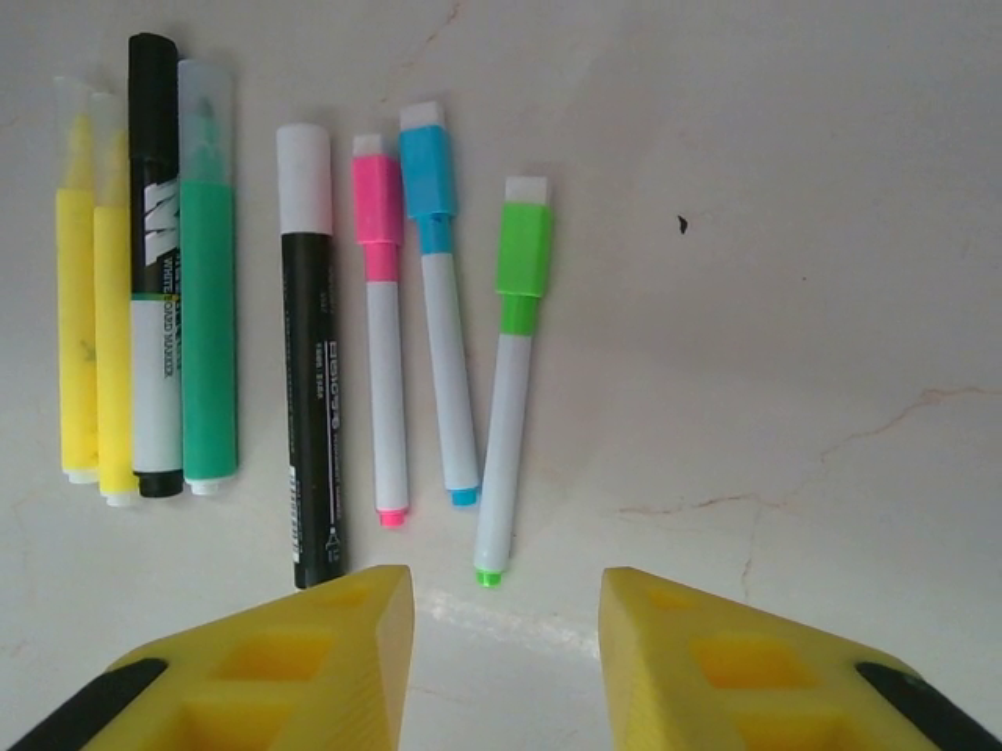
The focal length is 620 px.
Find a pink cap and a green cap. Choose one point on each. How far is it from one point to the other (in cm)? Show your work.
Pink cap: at (373, 171), depth ≈ 17.1 cm
Green cap: at (526, 218), depth ≈ 16.3 cm
Difference across the image ≈ 4.5 cm
Depth difference = 17.1 - 16.3 = 0.8 cm
Distance = sqrt(difference across the image^2 + depth difference^2) = sqrt(4.5^2 + 0.8^2) = 4.6 cm
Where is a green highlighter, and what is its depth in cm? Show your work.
Location: (204, 82)
Edge pixels: (205, 63), (210, 493)
Size in pixels = sqrt((210 - 205)^2 + (493 - 63)^2) = 430 px
Real size ≈ 13.5 cm
Distance = focal length * real size / size in pixels = 620 * 13.5 / 430 = 19.5 cm
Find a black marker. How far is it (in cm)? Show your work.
Location: (304, 144)
Edge pixels: (285, 356), (336, 354)
Size in pixels = sqrt((336 - 285)^2 + (356 - 354)^2) = 51 px
Real size ≈ 1.5 cm
Distance = focal length * real size / size in pixels = 620 * 1.5 / 51 = 18.2 cm
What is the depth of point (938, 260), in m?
0.147
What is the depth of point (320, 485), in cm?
18.2
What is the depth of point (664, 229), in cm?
16.4
